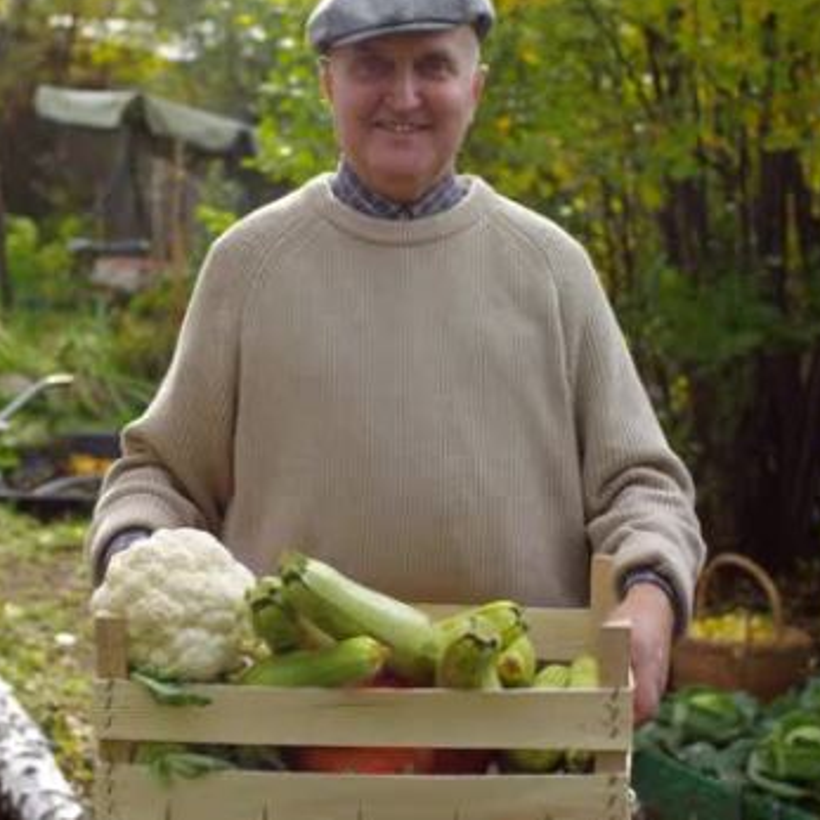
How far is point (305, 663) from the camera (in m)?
2.141
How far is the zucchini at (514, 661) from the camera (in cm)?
219.3
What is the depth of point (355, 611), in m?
2.201
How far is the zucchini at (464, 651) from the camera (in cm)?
214.1
